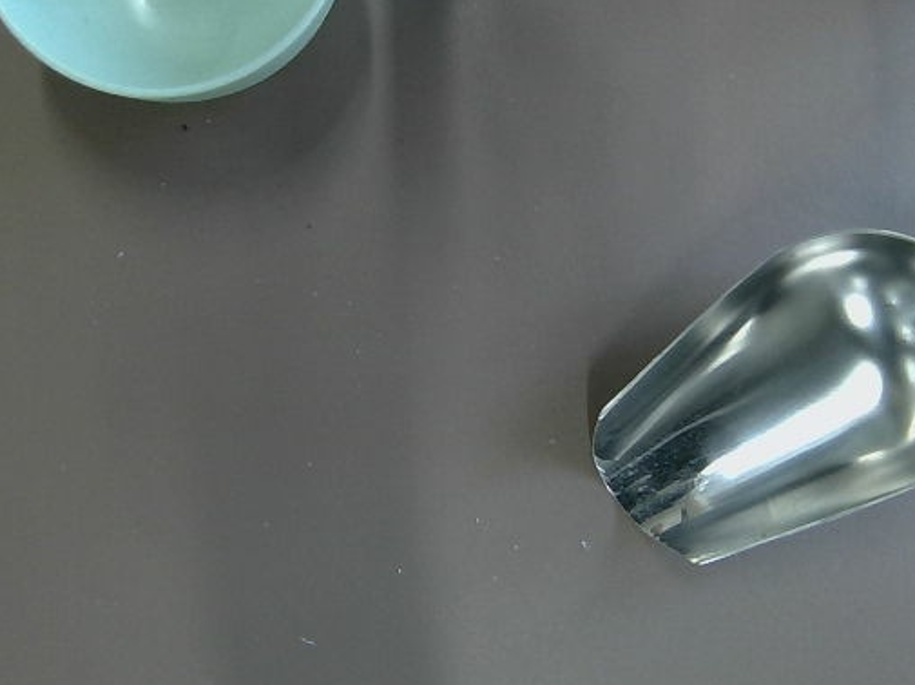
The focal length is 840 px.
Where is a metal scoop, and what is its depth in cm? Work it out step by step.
Location: (807, 397)
Edge pixels: (786, 250), (878, 502)
Apparent span = √((878 − 786)² + (502 − 250)²) = 268 px
Actual span ≈ 10.0 cm
Distance from the camera = focal length × actual span / apparent span = 840 × 10.0 / 268 = 31.3 cm
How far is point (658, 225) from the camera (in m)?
0.34
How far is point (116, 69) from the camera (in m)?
0.31
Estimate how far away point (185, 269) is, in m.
0.34
